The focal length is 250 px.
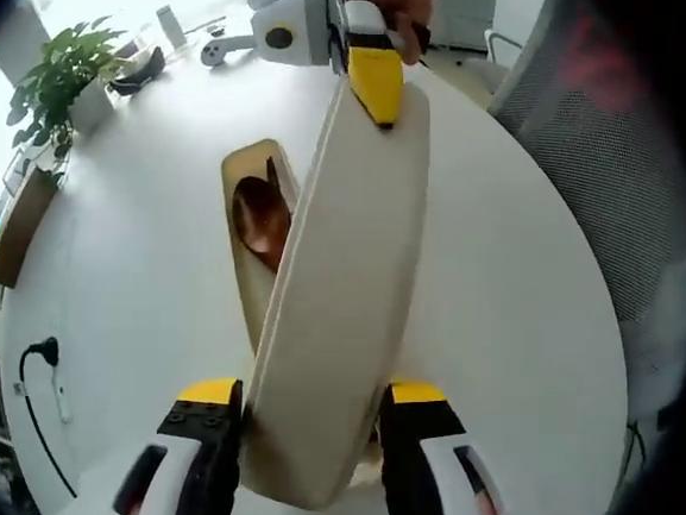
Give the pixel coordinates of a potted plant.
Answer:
(62, 85)

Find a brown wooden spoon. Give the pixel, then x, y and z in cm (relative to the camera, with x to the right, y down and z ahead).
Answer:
[260, 215], at (-5.3, -2.8, 15.7)

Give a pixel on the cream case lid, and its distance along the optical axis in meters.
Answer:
(341, 299), 0.094 meters

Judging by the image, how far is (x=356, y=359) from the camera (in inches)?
3.49

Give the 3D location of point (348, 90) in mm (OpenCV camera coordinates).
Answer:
(5, -87, 111)

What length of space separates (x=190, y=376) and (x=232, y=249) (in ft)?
0.31

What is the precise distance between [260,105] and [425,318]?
0.28 meters

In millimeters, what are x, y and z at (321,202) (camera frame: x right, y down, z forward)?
(-8, -22, 100)

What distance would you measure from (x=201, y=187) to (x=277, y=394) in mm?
196

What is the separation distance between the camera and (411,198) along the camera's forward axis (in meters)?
0.11

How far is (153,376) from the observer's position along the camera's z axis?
133 mm

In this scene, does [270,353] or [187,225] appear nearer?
[270,353]

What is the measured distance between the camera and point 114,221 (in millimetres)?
197

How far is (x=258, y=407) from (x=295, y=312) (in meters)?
0.04

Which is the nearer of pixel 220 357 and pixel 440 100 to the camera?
pixel 220 357

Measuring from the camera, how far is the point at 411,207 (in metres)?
0.11

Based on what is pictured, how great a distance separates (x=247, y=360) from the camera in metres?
0.14

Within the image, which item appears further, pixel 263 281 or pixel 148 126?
pixel 148 126

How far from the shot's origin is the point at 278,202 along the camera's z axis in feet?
0.53

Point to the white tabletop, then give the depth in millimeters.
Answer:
(139,275), 167 millimeters

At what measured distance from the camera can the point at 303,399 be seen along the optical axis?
83 millimetres
